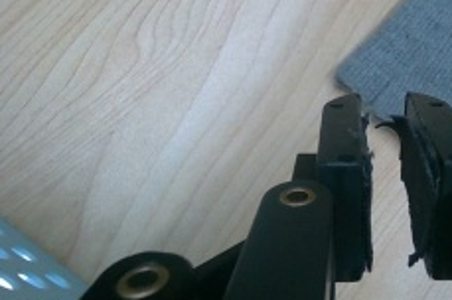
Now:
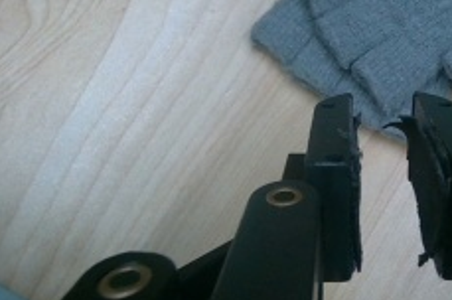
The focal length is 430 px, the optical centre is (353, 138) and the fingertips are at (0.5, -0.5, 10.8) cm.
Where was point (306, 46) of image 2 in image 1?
[386, 88]
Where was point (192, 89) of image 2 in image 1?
[279, 123]
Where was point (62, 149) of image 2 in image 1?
[160, 173]
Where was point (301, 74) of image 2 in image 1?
[381, 114]
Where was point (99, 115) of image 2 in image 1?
[195, 143]
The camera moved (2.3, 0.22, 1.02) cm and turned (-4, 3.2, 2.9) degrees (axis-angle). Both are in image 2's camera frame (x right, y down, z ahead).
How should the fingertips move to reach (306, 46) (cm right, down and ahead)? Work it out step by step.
Match in image 1: (386, 88)
Lens distortion: small
Corrected for the turn = (386, 88) rotated by (4, -3.2, -2.9) degrees = (359, 56)
Parallax in x = 359 − 306 = 53 px
Pixels from centre = 359 − 353 = 6 px
Depth = (focal length × move right − pixels from centre × move ahead) ÷ parallax = (430 × 2.3 − 6 × 1.02) ÷ 53 = (989 − 6.12) ÷ 53 = 982.88 ÷ 53 = 18.5 cm
Right of the camera = (x − centre x) × depth ÷ focal length = (306 − 353) × 18.5 ÷ 430 = -2.0 cm
Down from the camera = (y − centre y) × depth ÷ focal length = (46 − 138) × 18.5 ÷ 430 = -4.0 cm
From the fingertips = (right, down, depth) − fingertips = (-2.0, -4.0, 18.5) − (0.5, -0.5, 10.8) = (-2.5, -3.5, 7.7) cm
Between the fingers? no
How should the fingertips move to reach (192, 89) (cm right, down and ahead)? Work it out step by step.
Match in image 1: (279, 123)
Lens distortion: small
Corrected for the turn = (279, 123) rotated by (4, -3.2, -2.9) degrees = (252, 97)
Parallax in x = 252 − 192 = 60 px
Pixels from centre = 252 − 353 = -101 px
Depth = (focal length × move right − pixels from centre × move ahead) ÷ parallax = (430 × 2.3 − (-101) × 1.02) ÷ 60 = (989 − (-103.02)) ÷ 60 = 1092.02 ÷ 60 = 18.2 cm
Right of the camera = (x − centre x) × depth ÷ focal length = (192 − 353) × 18.2 ÷ 430 = -6.8 cm
Down from the camera = (y − centre y) × depth ÷ focal length = (89 − 138) × 18.2 ÷ 430 = -2.1 cm
From the fingertips = (right, down, depth) − fingertips = (-6.8, -2.1, 18.2) − (0.5, -0.5, 10.8) = (-7.3, -1.6, 7.4) cm
Between the fingers? no
